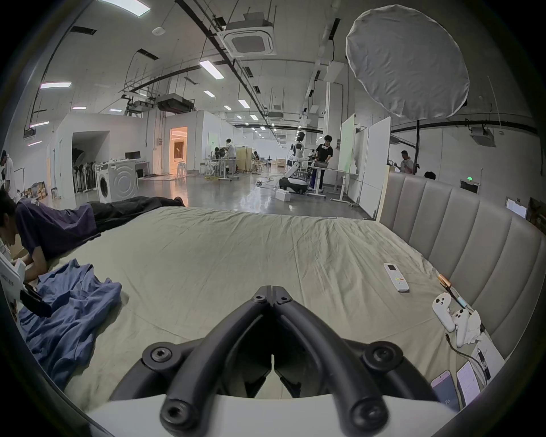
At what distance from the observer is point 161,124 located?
543.1cm

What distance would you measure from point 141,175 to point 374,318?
26.585 feet

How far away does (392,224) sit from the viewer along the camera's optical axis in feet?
2.556

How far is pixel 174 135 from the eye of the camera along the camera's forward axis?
5.951 m

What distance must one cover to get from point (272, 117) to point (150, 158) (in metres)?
5.824

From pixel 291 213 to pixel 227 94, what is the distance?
22.433 feet

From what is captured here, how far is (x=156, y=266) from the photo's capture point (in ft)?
1.313

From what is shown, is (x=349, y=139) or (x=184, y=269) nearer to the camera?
(x=184, y=269)

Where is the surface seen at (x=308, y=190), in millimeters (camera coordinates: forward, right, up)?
(4395, 973, 798)

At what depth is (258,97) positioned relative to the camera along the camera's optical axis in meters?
6.208

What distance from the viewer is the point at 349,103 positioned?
4.556 m

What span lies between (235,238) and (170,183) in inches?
209.03

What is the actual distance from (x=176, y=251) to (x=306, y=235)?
1.739ft

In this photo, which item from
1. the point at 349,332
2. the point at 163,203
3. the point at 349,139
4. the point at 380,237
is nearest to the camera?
the point at 349,332

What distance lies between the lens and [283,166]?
6658 millimetres

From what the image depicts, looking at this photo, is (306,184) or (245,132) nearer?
(306,184)

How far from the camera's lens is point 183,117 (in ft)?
18.473

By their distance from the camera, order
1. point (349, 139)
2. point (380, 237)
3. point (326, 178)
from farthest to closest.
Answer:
point (326, 178) > point (349, 139) > point (380, 237)

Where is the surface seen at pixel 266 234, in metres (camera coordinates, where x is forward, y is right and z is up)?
(0.689, -0.030, -0.066)

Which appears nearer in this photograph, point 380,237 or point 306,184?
point 380,237

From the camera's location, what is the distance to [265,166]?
22.126ft

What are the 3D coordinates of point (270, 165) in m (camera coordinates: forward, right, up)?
(6.591, -0.124, 2.241)

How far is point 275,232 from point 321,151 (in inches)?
157.25
